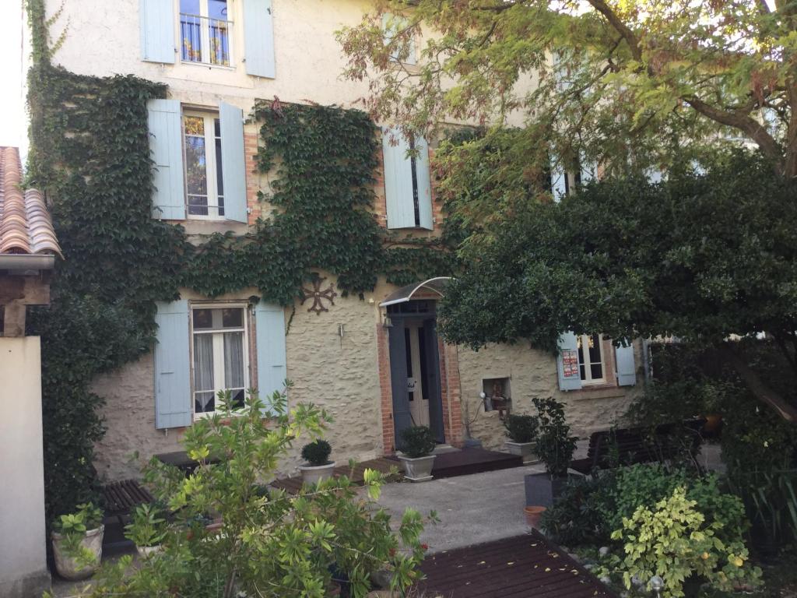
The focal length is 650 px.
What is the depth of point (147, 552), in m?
3.703
